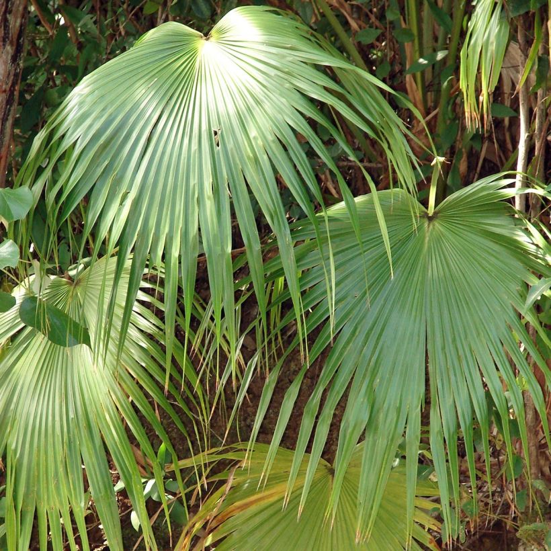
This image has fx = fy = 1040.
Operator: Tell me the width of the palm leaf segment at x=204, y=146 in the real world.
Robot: About 79 cm.
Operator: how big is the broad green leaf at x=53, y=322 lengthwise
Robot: About 19 cm.
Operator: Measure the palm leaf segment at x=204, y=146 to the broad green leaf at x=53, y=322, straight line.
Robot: About 58 cm.
